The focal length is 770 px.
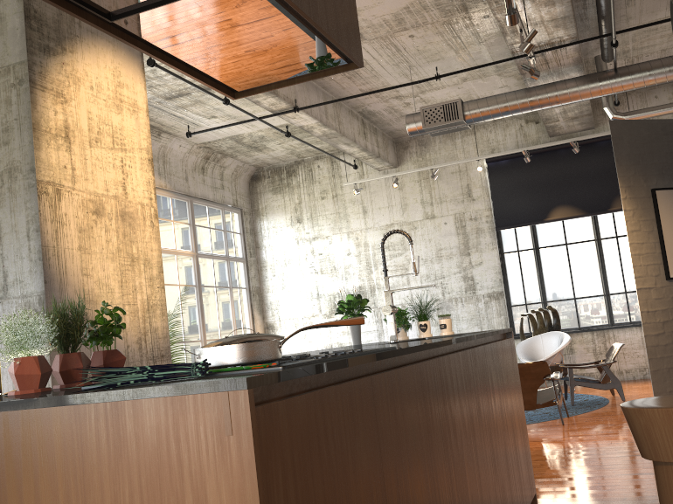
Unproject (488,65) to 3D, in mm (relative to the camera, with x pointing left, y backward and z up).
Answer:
(-1955, -10143, 2419)

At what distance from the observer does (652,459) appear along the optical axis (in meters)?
2.77

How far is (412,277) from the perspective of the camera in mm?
15793

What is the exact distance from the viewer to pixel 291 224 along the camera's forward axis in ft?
55.1

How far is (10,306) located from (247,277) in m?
11.4

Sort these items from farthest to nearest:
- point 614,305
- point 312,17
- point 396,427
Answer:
point 614,305 → point 312,17 → point 396,427

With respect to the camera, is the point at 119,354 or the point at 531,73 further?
the point at 531,73

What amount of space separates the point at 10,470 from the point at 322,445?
0.81 metres

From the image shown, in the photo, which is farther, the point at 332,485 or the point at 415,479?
the point at 415,479

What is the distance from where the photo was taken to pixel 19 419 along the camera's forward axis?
1.93 m

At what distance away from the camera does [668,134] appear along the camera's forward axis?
7.91m

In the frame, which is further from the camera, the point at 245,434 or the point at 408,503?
the point at 408,503

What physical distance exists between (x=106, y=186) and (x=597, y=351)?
36.1ft

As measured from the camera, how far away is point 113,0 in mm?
2556

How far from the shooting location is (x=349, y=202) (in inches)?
644

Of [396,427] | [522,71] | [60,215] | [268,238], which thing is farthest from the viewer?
[268,238]

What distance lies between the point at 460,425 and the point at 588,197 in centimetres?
1193

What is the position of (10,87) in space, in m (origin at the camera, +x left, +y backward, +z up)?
(2.32, -5.39, 1.17)

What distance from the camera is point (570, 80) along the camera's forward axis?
1085cm

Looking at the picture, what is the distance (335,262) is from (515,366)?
35.6 ft

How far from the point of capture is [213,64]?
324 cm

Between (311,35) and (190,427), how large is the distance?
1.84m

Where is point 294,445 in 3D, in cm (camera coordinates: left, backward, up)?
(10, -190, -47)
